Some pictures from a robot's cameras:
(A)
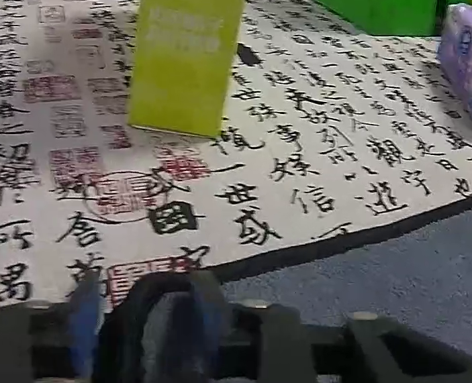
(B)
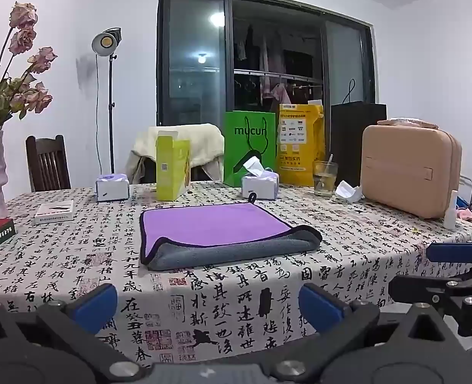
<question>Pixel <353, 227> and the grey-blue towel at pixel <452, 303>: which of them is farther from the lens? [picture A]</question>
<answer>Pixel <353, 227></answer>
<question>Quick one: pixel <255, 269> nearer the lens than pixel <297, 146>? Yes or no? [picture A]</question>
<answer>Yes</answer>
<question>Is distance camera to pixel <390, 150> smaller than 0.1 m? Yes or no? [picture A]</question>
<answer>No</answer>
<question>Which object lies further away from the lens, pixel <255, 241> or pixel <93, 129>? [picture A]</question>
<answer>Pixel <93, 129></answer>
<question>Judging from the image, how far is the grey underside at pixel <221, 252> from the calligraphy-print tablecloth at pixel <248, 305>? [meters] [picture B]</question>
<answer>0.089 m</answer>
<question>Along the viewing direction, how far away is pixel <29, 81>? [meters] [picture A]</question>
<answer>0.297 m</answer>
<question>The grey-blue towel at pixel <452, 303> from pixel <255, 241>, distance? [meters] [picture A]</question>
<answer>0.090 m</answer>
